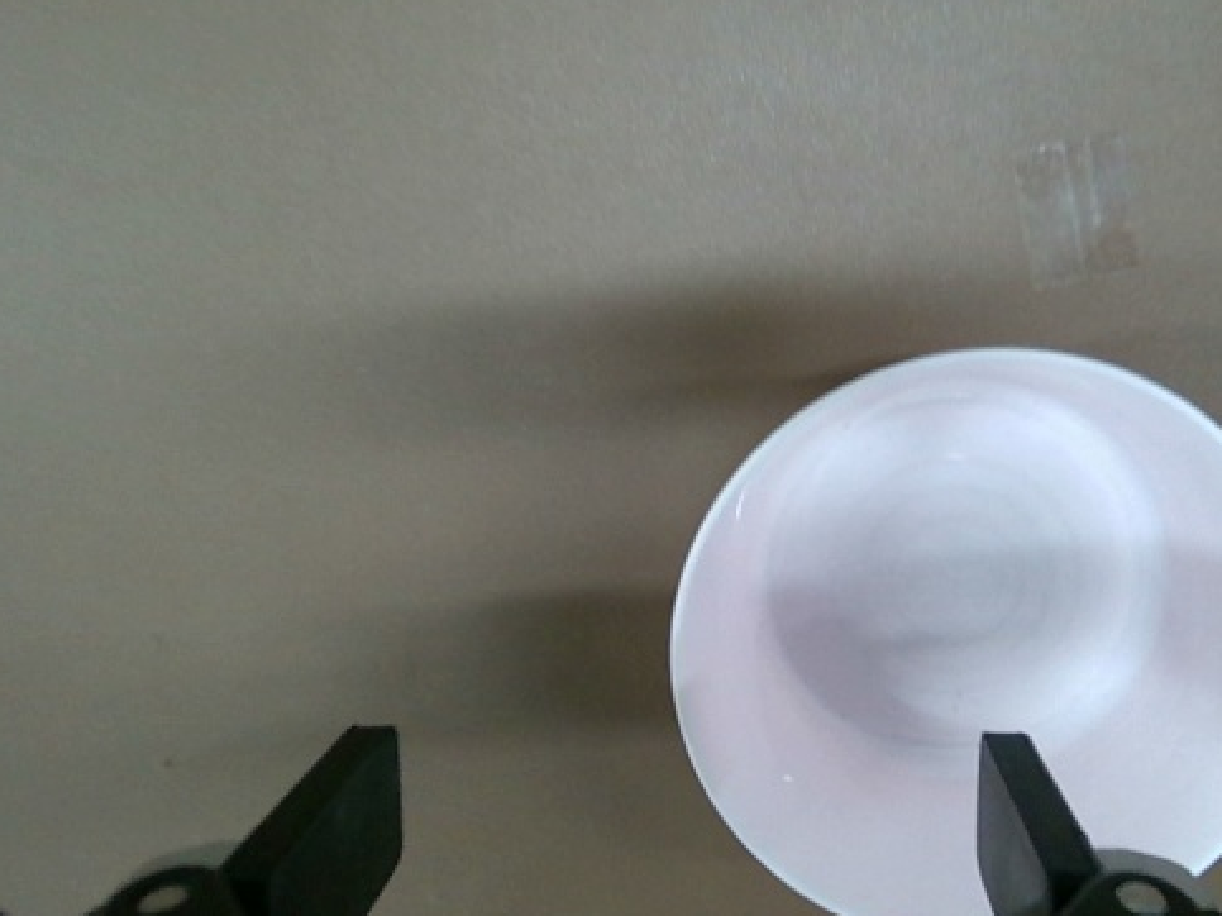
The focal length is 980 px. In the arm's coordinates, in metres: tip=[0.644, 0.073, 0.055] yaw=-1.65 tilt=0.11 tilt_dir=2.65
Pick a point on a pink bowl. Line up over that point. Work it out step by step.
Pink bowl: at (950, 600)
Where the gripper would land: (712, 647)
Offset right in the picture ≈ 0.052 m
Offset up in the picture ≈ -0.002 m
Picture right, in the arm's axes = (cos(yaw), sin(yaw)) = (cos(-1.65), sin(-1.65)) = (-0.079, -0.997)
Picture up, in the arm's axes = (-sin(yaw), cos(yaw)) = (0.997, -0.079)
Move = offset right × picture right + offset up × picture up = 0.052 × (-0.079, -0.997) + (-0.002) × (0.997, -0.079) = (-0.006, -0.052) m
New position = tip + move = (0.644, 0.073) + (-0.006, -0.052) = (0.638, 0.021) m
Length of the move = √((-0.006)² + (-0.052)²) = 0.052 m
Lined up already (within 0.02 m)? 0.052 ≥ 0.02, so no
